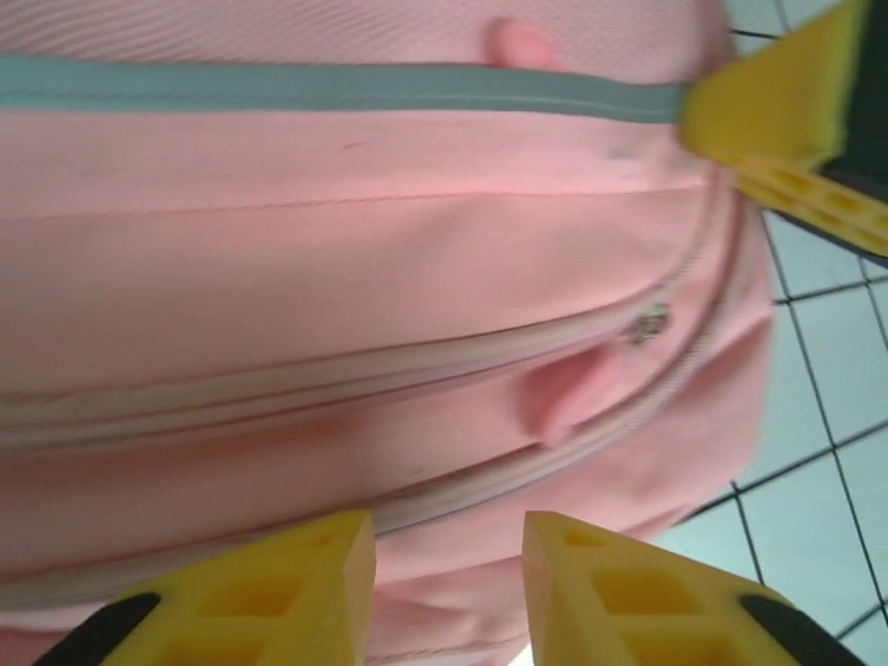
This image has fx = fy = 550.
Gripper pointing at the backpack at pixel [423, 276] with under 2.3 centimeters of offset from its axis?

no

Is the gripper to the left of the grey reflective strip at pixel [32, 82] in the image?

no

Looking down the gripper's axis, how far ahead of the tips is the backpack at pixel [423, 276]? A rough figure will do.

3 centimeters

